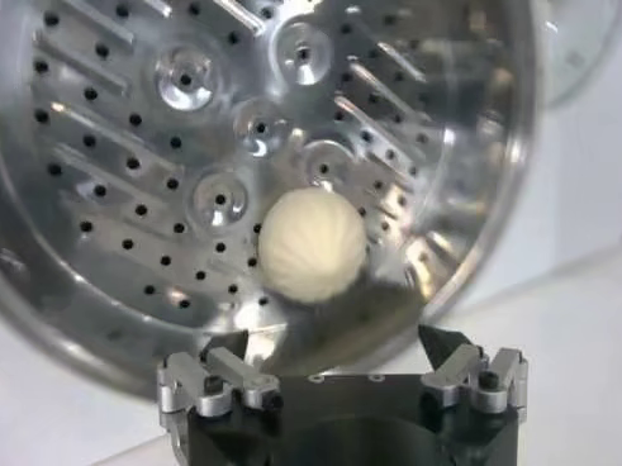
Would you say point (275, 448) or point (267, 27) is farther from the camera?
I'd go with point (267, 27).
Say the depth of point (404, 328). Give it in centimeters.
Its depth is about 27.1 cm.
Determine the distance from point (267, 27) to point (404, 328). Give it in centimeters.
Around 20.5 cm, point to point.
Does point (162, 138) appear closer to the camera than point (126, 442) in this picture? True or false?
True.
How far is point (126, 442) away from point (162, 138)? Give it in centimeters.
36.9 cm
Next: point (487, 303) or point (141, 307), which is closer to the camera?
Point (141, 307) is closest.
